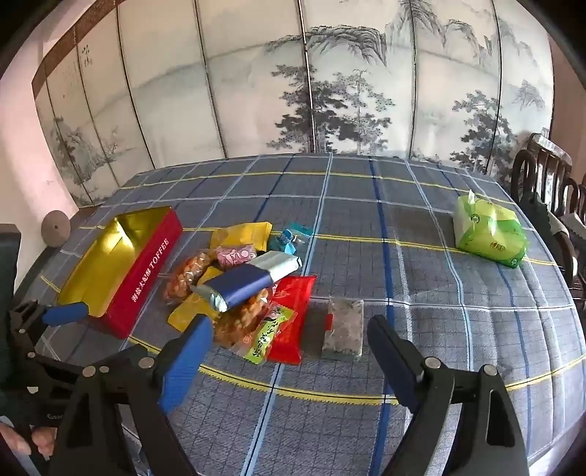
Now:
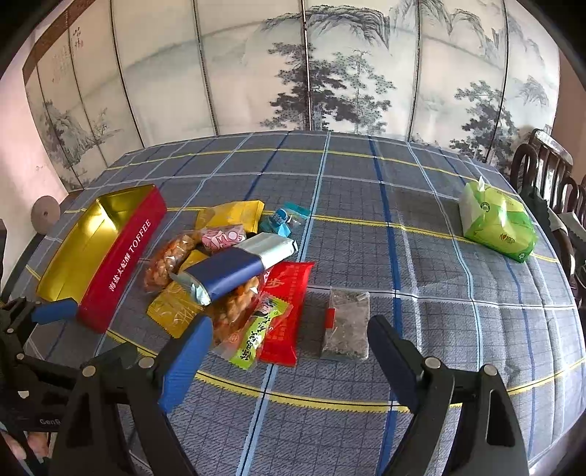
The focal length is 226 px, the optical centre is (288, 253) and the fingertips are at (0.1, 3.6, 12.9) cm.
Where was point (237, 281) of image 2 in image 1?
[249, 292]
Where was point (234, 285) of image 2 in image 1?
[247, 295]
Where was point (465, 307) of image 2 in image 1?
[455, 311]
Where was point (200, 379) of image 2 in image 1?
[216, 377]
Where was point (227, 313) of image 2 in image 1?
[241, 319]
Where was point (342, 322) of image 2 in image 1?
[339, 325]
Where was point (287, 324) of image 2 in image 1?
[292, 329]
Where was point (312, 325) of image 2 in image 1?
[314, 329]
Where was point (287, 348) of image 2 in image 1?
[292, 349]
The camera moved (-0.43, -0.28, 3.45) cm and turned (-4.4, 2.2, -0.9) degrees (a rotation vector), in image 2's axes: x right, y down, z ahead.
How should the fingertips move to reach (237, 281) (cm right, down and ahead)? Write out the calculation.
Match in image 1: (249, 292)
Lens distortion: small
Corrected for the turn = (249, 292) rotated by (4.4, -2.2, 0.9) degrees = (240, 274)
Shift in y = 274 - 281 = -7 px, too small to triangulate
Depth by eye ≈ 18.6 cm
Right of the camera ≈ -4.4 cm
Down from the camera ≈ 2.4 cm
From the fingertips = (right, down, depth) - fingertips = (-4.4, 2.4, 18.6) - (0.1, 3.6, 12.9) = (-4.5, -1.2, 5.7) cm
Between the fingers? no
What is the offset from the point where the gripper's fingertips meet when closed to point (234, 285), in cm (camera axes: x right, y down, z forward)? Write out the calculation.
Match in image 1: (247, 295)
Lens distortion: small
Corrected for the turn = (247, 295) rotated by (4.4, -2.2, 0.9) degrees = (238, 277)
Shift in y = 277 - 285 = -8 px, too small to triangulate
Depth by eye ≈ 18.5 cm
Right of the camera = (x - centre x) × depth / focal length = (234 - 288) × 18.5 / 226 = -4.4 cm
Down from the camera = (y - centre y) × depth / focal length = (285 - 253) × 18.5 / 226 = 2.6 cm
From the fingertips = (right, down, depth) - fingertips = (-4.4, 2.6, 18.5) - (0.1, 3.6, 12.9) = (-4.5, -1.0, 5.6) cm
Between the fingers? no
